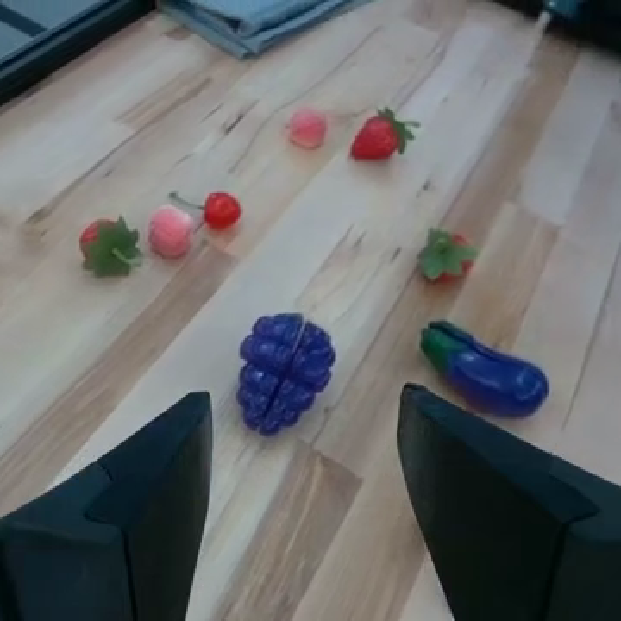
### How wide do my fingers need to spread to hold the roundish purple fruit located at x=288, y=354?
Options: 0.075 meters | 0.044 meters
0.044 meters

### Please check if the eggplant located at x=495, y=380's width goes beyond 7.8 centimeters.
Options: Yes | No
No

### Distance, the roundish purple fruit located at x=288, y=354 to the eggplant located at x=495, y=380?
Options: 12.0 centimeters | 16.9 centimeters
12.0 centimeters

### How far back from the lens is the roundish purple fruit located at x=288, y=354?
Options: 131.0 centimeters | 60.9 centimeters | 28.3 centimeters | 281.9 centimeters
28.3 centimeters

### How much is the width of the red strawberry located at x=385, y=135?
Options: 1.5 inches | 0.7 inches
1.5 inches

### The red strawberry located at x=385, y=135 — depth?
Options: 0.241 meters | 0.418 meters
0.418 meters

